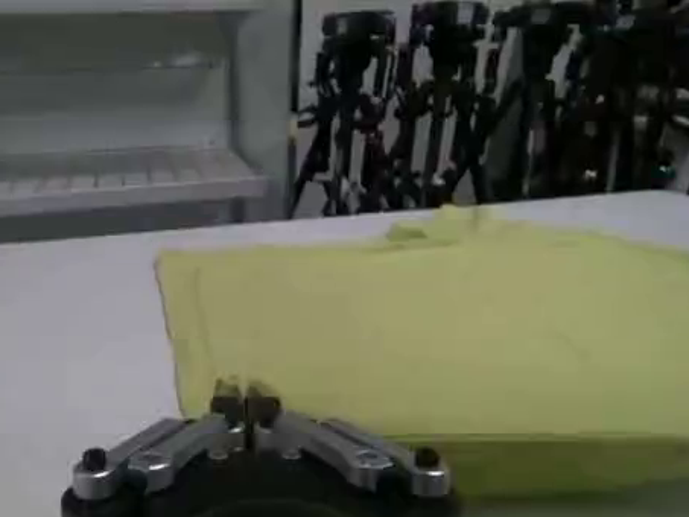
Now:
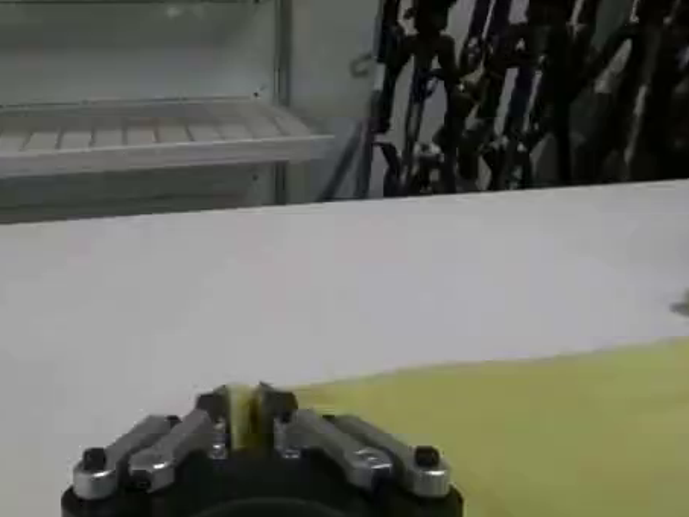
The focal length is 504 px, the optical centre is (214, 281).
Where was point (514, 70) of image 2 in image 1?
[427, 119]
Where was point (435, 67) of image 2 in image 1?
[358, 118]
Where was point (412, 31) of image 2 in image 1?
[338, 89]
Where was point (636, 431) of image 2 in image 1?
[353, 341]
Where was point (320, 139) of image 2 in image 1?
[261, 179]
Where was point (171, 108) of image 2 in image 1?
[138, 156]
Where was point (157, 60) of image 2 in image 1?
[126, 116]
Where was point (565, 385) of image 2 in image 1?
[327, 322]
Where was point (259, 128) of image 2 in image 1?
[209, 171]
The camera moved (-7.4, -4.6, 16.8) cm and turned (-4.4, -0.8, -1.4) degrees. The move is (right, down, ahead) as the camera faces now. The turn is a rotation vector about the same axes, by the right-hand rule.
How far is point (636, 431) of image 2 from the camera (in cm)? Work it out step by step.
Same point in image 1: (353, 341)
Lens distortion: small
Without the rotation = (353, 341) rotated by (4.4, 0.8, 1.4) degrees = (359, 306)
Shift in x = 359 - 636 = -277 px
Pixels from centre = 359 - 214 = 145 px
Depth = (focal length * move right - pixels from centre * move ahead) / shift = (504 * (-7.4) - 145 * 16.8) / (-277) = (-3729.6 - 2436) / (-277) = -6165.6 / (-277) = 22.3 cm
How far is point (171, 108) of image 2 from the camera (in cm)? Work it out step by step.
Same point in image 1: (138, 156)
Lens distortion: small
Without the rotation = (138, 156) rotated by (4.4, 0.8, 1.4) degrees = (147, 113)
Shift in x = 147 - 171 = -24 px
Pixels from centre = 147 - 214 = -67 px
Depth = (focal length * move right - pixels from centre * move ahead) / shift = (504 * (-7.4) - (-67) * 16.8) / (-24) = (-3729.6 - (-1125.6)) / (-24) = -2604 / (-24) = 108.5 cm
